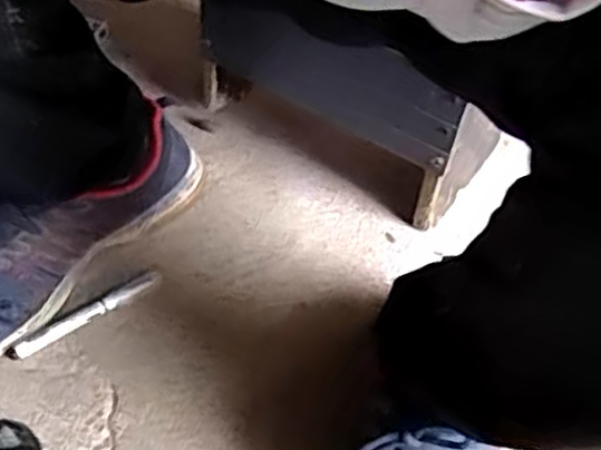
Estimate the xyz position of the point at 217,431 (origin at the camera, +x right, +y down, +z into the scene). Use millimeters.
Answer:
(-62, 155, 593)

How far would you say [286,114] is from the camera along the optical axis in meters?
0.796

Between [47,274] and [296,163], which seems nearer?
[47,274]

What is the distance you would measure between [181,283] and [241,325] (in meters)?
0.065

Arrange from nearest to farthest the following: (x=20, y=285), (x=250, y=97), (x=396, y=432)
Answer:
(x=396, y=432)
(x=20, y=285)
(x=250, y=97)

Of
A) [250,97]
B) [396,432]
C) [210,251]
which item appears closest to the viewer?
[396,432]

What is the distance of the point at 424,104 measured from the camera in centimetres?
61.6

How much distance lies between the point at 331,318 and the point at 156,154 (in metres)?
0.197

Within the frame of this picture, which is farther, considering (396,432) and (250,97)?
(250,97)

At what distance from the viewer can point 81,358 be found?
62.4cm

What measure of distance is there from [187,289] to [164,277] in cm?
2.2

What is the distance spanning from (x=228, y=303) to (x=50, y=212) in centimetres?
16.2

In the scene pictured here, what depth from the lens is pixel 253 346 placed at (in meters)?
0.639

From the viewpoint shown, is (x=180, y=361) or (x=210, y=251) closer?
(x=180, y=361)

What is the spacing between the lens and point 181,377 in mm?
618

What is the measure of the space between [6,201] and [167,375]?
185 mm

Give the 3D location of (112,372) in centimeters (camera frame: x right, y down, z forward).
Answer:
(-14.7, 11.5, 61.8)

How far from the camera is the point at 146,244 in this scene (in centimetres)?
68.6

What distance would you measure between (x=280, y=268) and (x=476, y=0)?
480 mm

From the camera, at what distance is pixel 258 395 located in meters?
0.613

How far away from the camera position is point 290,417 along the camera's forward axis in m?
0.604

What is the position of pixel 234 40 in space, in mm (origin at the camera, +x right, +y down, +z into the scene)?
(-58, -163, 698)

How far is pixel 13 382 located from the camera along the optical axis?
0.607m
